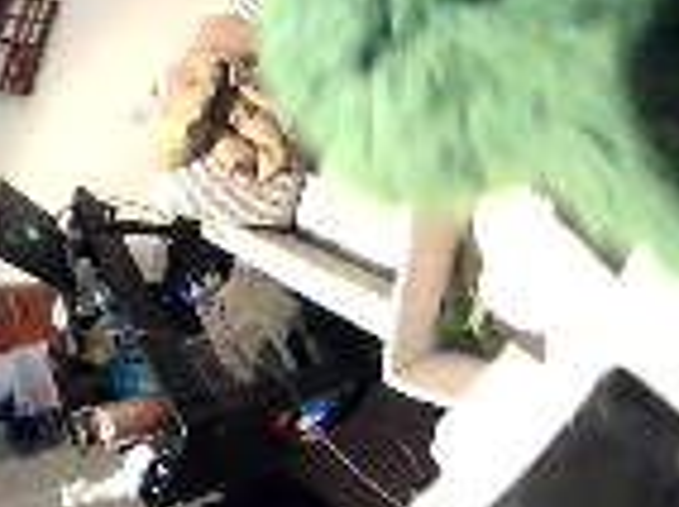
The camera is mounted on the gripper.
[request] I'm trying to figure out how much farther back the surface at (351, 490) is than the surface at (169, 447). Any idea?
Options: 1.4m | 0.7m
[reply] 0.7m
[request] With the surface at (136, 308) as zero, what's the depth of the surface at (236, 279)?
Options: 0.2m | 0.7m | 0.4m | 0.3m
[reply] 0.4m
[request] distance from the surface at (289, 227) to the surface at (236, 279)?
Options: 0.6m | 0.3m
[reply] 0.3m
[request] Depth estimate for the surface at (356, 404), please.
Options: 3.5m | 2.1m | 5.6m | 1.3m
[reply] 1.3m
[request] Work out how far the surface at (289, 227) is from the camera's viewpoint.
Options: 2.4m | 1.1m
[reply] 1.1m
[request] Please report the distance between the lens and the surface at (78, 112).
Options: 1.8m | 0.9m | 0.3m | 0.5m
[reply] 1.8m
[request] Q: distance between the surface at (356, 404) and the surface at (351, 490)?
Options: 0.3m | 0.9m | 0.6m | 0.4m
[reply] 0.4m
